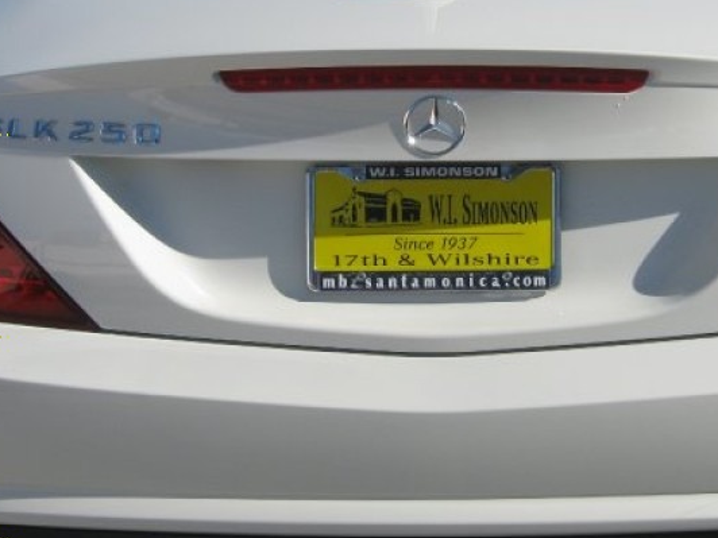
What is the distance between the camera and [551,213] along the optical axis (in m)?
2.24

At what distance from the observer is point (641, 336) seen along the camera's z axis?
2.25 metres

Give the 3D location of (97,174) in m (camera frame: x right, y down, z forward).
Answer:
(-0.39, -0.14, 2.26)

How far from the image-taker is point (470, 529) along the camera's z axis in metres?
2.24

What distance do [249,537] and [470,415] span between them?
1.24ft

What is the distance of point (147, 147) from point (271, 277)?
0.88ft

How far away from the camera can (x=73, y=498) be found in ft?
7.57

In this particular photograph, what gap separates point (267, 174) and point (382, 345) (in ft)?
1.00

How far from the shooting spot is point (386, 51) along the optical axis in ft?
7.19

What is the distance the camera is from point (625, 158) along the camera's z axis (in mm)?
2204

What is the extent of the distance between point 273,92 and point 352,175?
0.56 ft

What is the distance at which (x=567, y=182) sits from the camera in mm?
2237

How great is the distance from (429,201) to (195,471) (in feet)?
1.73

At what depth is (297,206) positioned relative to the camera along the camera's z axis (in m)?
2.26

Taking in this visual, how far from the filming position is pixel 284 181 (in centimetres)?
225

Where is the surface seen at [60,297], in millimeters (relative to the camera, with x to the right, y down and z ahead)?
(-445, 41, 2282)

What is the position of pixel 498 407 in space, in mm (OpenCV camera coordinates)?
(202, 201, 2201)

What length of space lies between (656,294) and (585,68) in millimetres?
358
